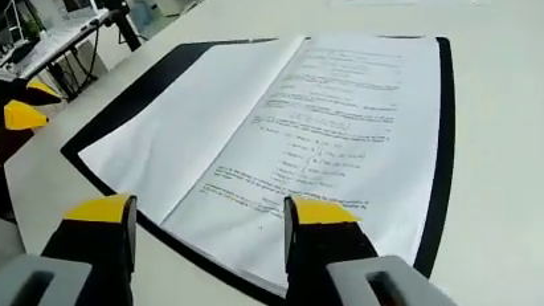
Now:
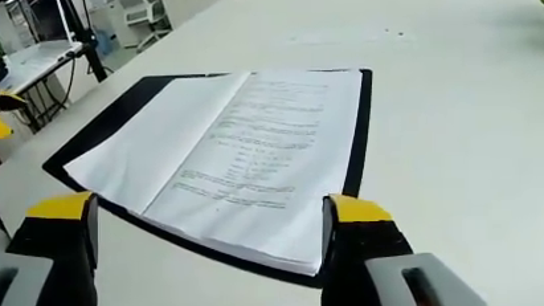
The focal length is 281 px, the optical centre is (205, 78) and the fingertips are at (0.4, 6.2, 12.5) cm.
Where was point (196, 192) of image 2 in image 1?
[233, 200]
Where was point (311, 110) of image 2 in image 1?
[385, 88]
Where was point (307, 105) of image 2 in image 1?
[379, 81]
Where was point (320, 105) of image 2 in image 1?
[396, 81]
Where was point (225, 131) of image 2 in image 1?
[275, 114]
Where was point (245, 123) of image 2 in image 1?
[301, 103]
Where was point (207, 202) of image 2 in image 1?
[247, 214]
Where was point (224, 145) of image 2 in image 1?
[273, 132]
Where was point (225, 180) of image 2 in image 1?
[273, 185]
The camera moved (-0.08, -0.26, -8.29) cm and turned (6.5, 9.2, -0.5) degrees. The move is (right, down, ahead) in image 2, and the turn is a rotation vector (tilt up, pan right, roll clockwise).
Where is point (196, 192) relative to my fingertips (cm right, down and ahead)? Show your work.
Same point in image 1: (233, 200)
Lens distortion: small
Without the rotation = (233, 200) rotated by (-6.5, -9.2, 0.5) degrees = (187, 240)
Parallax in y = 240 - 192 = 48 px
Pixels from centre = 240 - 78 = 162 px
Depth = (focal length × move down - pixels from centre × move ahead) / parallax = (281 × (-0.26) - 162 × (-8.29)) / 48 = (-73.06 - (-1342.98)) / 48 = 1269.92 / 48 = 26.5 cm
Right of the camera ≈ -0.9 cm
Down from the camera ≈ 11.4 cm
Offset = (right, down, depth) - fingertips = (-0.9, 11.4, 26.5) - (0.4, 6.2, 12.5) = (-1.3, 5.2, 14.0) cm
Would closing now pinch that exact spot? no
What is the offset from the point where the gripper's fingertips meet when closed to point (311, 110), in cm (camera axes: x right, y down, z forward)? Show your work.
Same point in image 1: (385, 88)
Lens distortion: too large to triangulate
Depth by eye ≈ 33.3 cm
Right of the camera ≈ 13.3 cm
Down from the camera ≈ 4.0 cm
Offset = (right, down, depth) - fingertips = (13.3, 4.0, 33.3) - (0.4, 6.2, 12.5) = (12.9, -2.2, 20.8) cm
Would closing now pinch that exact spot? no
